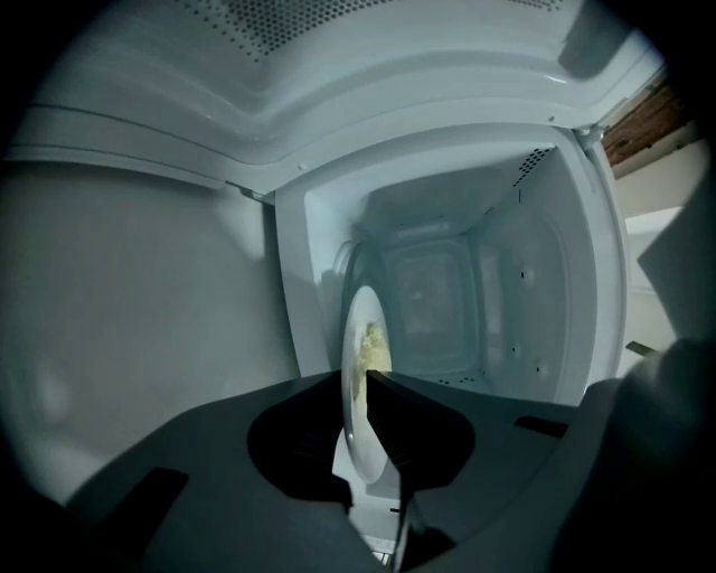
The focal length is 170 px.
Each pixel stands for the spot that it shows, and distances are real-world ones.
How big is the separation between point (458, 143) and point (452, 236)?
246mm

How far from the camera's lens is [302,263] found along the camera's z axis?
0.357 ft

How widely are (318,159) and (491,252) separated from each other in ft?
0.884

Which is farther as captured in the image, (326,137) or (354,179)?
(354,179)

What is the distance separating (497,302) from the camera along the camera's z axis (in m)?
0.229

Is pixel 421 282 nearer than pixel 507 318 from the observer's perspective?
No

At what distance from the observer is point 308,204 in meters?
0.107

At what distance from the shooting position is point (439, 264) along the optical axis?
309 millimetres

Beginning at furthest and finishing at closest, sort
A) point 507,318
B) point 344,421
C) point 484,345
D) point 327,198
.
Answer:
point 484,345, point 507,318, point 327,198, point 344,421

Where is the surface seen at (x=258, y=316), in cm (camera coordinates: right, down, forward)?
(-6.5, 1.9, 9.8)

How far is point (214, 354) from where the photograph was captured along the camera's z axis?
66mm

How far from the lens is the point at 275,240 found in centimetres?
11.8

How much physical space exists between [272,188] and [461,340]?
1.225 ft

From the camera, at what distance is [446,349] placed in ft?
1.015

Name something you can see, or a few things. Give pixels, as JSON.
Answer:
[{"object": "white plate", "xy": [359, 447]}]

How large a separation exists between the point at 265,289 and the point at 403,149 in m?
0.124

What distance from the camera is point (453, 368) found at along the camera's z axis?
30.2 centimetres

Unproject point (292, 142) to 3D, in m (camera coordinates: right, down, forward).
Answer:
(-0.034, -0.072, 0.065)
